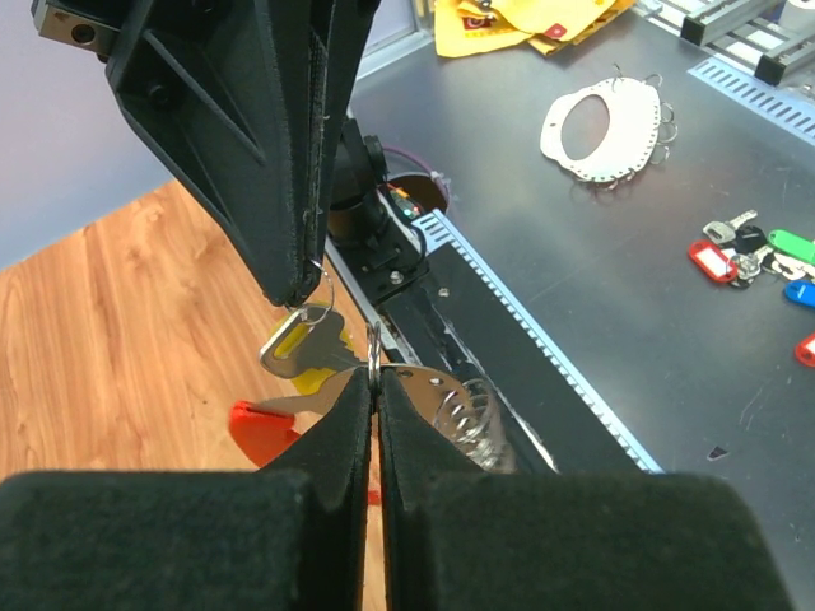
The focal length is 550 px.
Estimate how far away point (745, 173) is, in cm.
53.7
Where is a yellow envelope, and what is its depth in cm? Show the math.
Location: (467, 35)
Edge pixels: (434, 28), (515, 28)
Size in pixels = 515 - 434 = 81 px
Real size ≈ 11.1 cm
Distance from the camera = focal length * real size / size in pixels = 550 * 11.1 / 81 = 75.4 cm
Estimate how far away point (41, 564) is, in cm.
3.1
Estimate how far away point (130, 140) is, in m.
0.742
